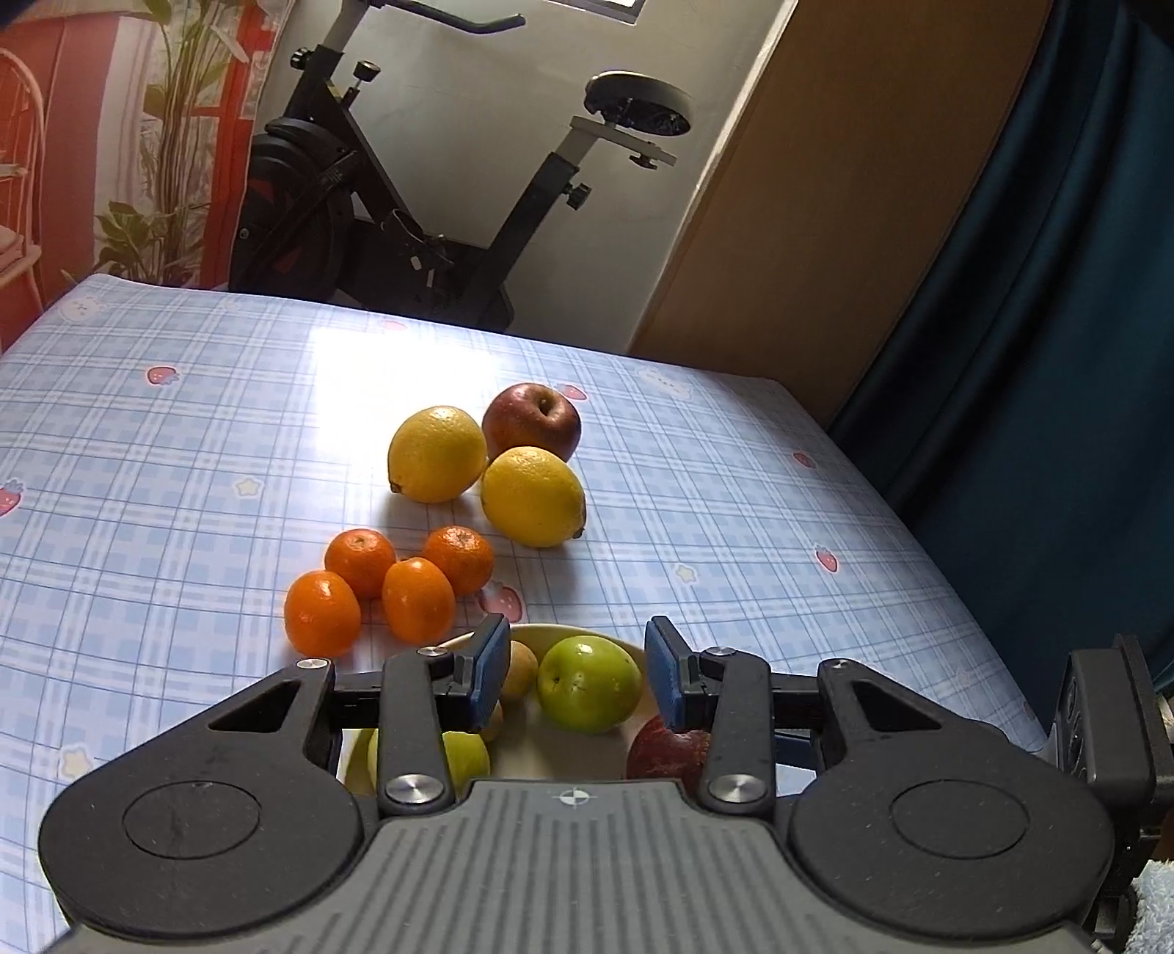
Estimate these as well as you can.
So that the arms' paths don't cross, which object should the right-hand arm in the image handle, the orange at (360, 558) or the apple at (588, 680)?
The apple.
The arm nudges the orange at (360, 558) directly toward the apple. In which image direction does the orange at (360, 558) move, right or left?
Right.
